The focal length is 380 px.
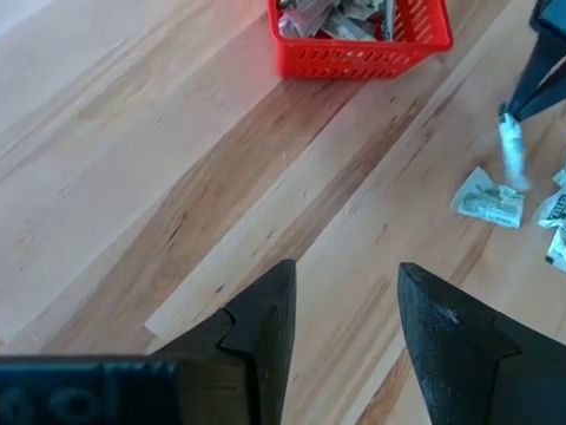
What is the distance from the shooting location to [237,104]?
0.257 meters

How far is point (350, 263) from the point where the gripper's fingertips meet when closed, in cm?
13.9

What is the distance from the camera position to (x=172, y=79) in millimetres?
253

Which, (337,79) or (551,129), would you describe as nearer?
(337,79)

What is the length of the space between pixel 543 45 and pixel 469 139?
0.077 meters

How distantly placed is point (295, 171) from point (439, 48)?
117mm

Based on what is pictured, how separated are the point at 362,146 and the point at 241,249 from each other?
0.110 metres

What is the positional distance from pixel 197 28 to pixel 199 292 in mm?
175

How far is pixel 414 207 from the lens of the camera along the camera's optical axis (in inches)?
10.24

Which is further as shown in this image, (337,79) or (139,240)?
(337,79)

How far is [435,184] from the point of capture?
0.877 feet

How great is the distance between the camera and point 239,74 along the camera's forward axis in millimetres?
262

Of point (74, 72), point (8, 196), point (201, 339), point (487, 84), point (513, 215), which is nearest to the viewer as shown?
point (201, 339)

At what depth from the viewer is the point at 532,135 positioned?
292 millimetres

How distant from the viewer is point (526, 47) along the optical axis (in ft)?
1.022

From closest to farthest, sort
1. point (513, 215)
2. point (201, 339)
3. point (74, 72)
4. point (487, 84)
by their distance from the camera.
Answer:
point (201, 339), point (74, 72), point (513, 215), point (487, 84)

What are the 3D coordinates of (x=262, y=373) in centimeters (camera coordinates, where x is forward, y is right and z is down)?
(7.3, -0.4, 3.1)

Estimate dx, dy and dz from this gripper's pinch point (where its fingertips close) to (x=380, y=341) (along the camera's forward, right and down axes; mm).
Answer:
(127, 41, 61)

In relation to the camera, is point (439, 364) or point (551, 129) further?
point (551, 129)

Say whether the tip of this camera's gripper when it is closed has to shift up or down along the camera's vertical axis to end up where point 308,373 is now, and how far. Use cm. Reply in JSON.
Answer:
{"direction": "down", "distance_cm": 7.5}

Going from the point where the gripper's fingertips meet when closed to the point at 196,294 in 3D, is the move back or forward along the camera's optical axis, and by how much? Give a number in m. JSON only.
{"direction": "forward", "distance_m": 0.118}

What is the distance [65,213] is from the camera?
0.740 feet

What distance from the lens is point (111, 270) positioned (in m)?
0.222

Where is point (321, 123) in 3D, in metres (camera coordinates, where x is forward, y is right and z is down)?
(0.263, 0.027, -0.061)

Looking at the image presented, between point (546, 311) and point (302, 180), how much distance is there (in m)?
0.200

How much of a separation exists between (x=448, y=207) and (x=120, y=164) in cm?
21.8

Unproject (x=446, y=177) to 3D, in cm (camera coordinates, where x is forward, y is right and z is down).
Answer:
(27.0, 12.0, -2.5)
